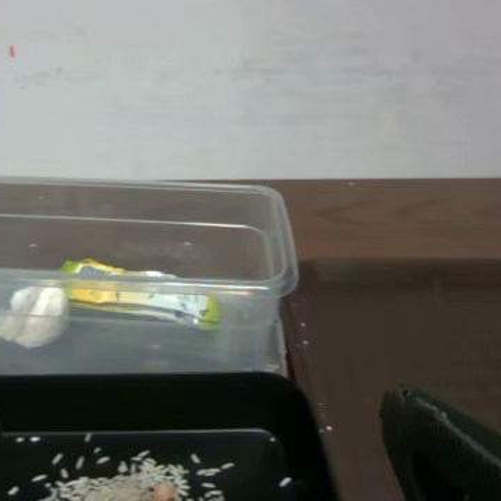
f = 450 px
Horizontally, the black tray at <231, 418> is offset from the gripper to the right.
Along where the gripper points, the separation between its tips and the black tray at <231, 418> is 5.2 in.
